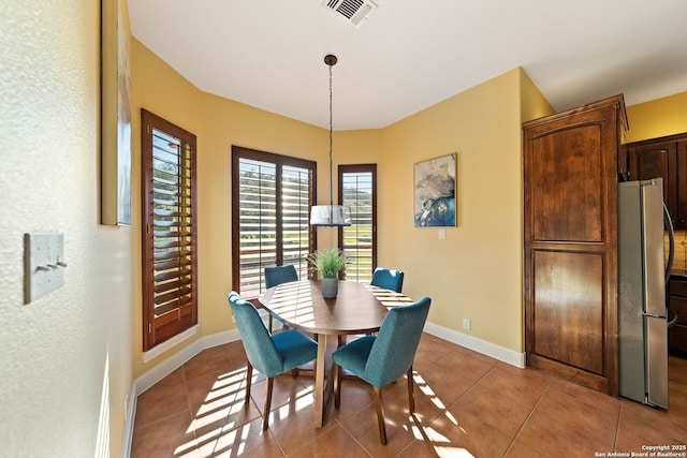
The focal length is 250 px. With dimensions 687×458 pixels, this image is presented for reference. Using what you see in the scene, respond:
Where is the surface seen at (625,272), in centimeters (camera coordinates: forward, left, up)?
(206, -230, -36)

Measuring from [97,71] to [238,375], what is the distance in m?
2.43

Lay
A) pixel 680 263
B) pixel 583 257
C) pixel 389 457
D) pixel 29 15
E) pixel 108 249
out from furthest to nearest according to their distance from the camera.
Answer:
pixel 680 263 → pixel 583 257 → pixel 389 457 → pixel 108 249 → pixel 29 15

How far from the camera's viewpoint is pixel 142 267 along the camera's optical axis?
2.16m

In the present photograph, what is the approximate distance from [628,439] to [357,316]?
75.7 inches

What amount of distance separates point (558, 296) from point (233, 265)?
135 inches

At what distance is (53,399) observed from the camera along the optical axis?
0.54 meters

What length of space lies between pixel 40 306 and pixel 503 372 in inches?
123

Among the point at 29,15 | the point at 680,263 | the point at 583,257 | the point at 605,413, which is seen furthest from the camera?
the point at 680,263

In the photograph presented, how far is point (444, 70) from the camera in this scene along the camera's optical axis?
256cm

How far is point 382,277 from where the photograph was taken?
2809 mm

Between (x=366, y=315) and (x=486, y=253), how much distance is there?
1748 millimetres

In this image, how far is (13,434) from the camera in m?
0.40

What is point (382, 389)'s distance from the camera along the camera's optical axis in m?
2.17

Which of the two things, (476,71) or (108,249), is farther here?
(476,71)

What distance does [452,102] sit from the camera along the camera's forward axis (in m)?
3.06

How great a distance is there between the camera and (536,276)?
8.14ft

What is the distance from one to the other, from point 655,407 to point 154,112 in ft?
15.5

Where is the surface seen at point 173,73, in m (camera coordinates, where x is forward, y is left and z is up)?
(2.49, 1.68, 1.54)

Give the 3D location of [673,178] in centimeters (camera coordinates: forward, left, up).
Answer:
(266, -348, 53)

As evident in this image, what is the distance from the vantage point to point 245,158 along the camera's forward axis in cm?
320

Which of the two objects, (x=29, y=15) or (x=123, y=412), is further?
(x=123, y=412)

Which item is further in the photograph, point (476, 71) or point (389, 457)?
point (476, 71)
